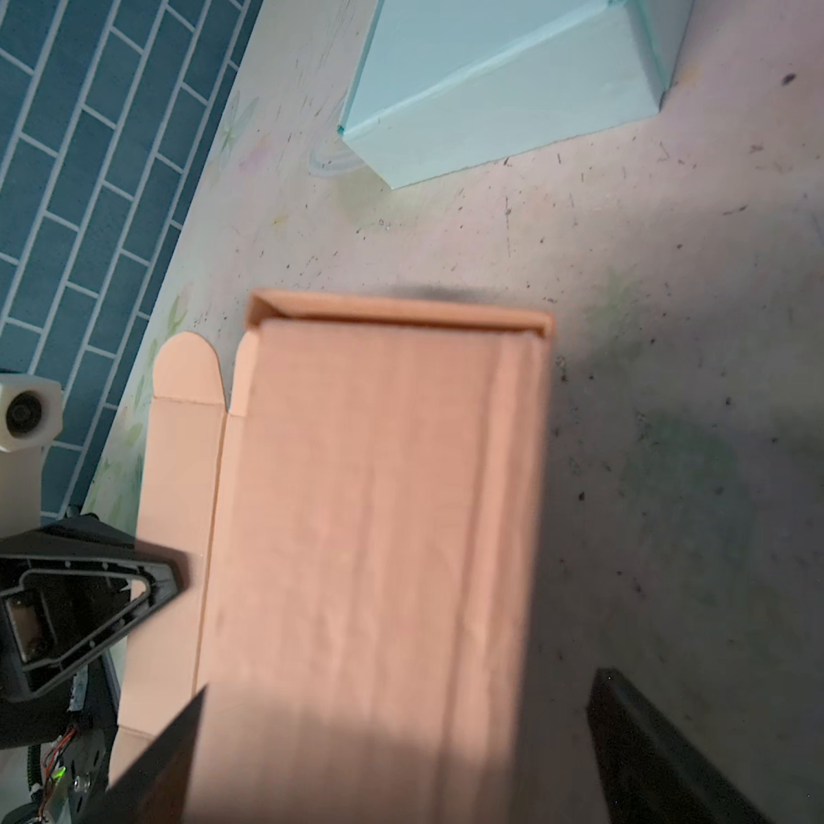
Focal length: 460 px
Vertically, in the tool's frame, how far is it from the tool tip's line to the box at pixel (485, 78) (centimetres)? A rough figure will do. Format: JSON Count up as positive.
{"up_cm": 12}
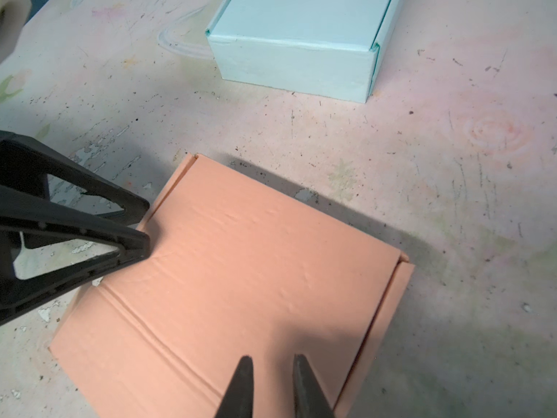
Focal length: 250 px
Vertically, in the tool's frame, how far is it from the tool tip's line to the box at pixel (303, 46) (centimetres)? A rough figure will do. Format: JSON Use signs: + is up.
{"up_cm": 12}
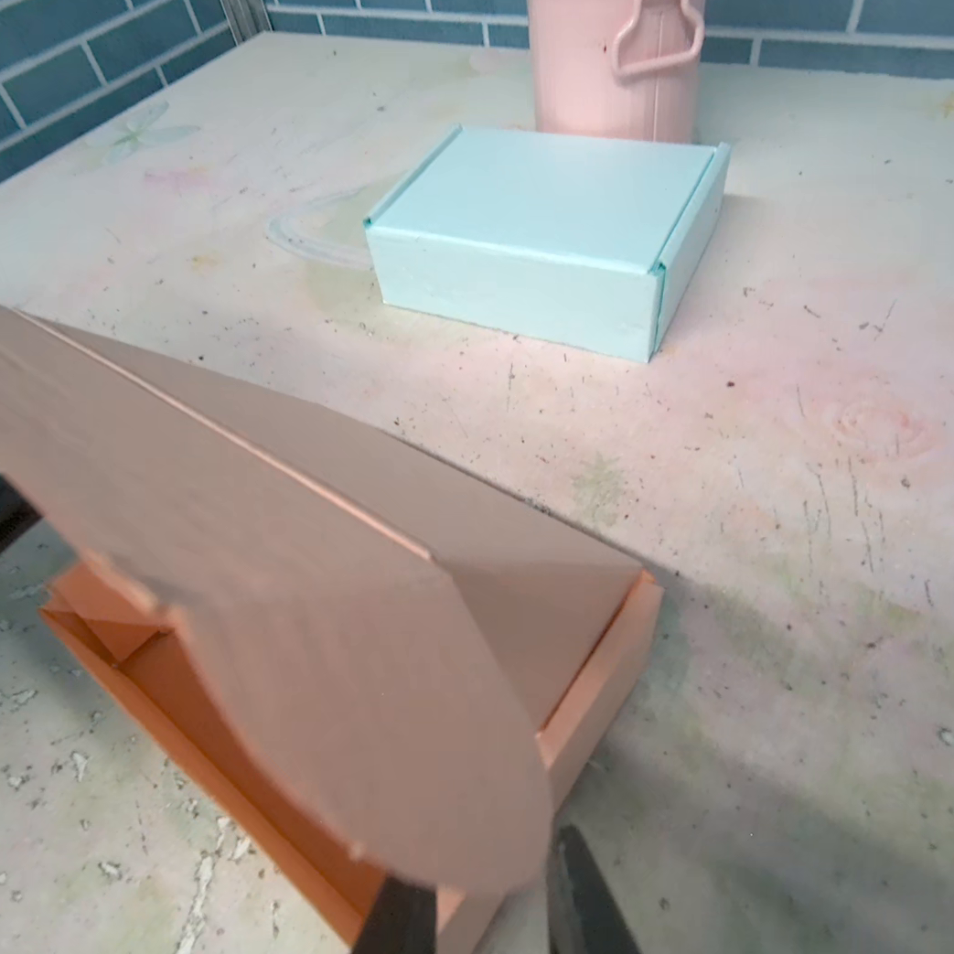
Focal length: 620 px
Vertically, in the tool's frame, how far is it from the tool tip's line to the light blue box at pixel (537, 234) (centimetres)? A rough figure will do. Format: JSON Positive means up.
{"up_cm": 6}
